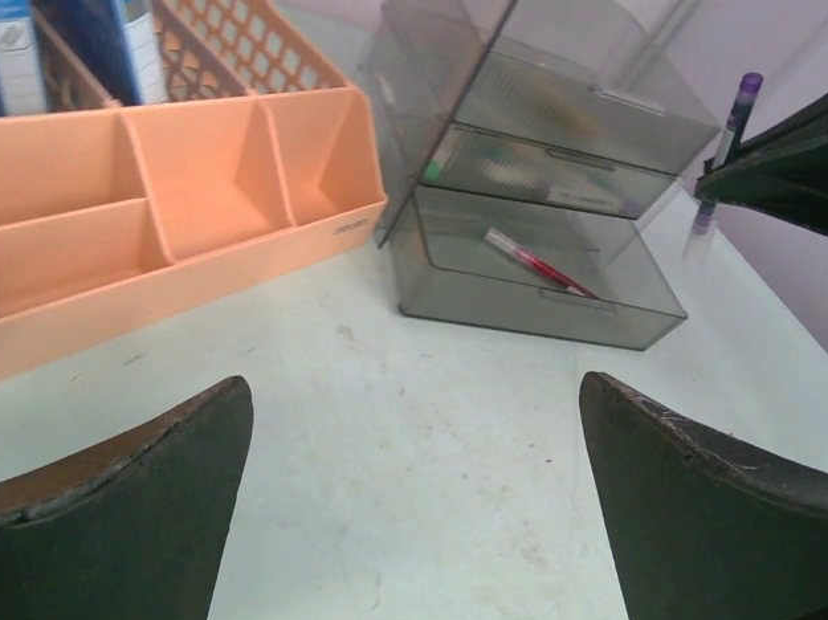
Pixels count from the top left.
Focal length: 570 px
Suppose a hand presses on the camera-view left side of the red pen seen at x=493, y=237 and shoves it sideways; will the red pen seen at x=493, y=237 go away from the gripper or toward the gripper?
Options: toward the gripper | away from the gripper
away from the gripper

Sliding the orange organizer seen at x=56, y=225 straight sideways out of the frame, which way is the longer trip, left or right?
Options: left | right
right

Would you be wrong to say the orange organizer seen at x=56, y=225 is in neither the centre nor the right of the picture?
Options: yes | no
no

